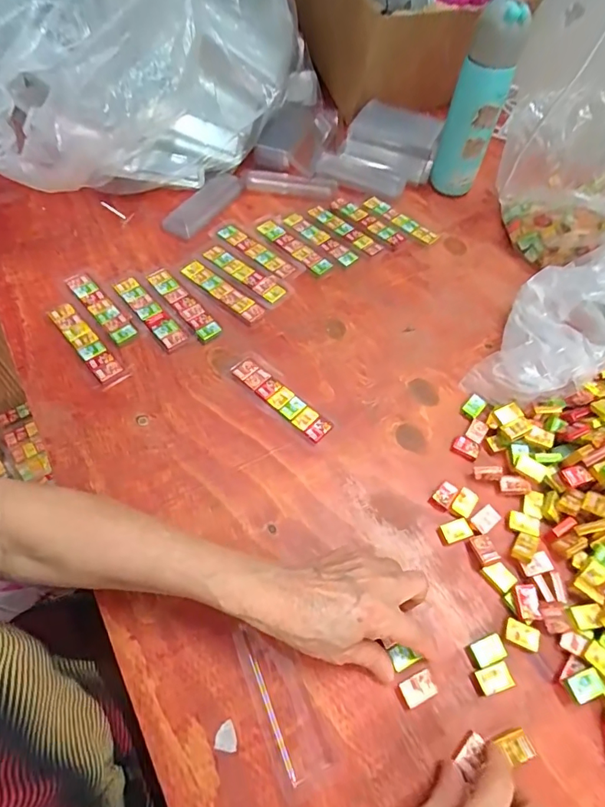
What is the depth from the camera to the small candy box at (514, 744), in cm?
31.9
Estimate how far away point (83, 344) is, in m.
0.477
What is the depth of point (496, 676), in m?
0.338
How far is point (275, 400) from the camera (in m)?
0.460
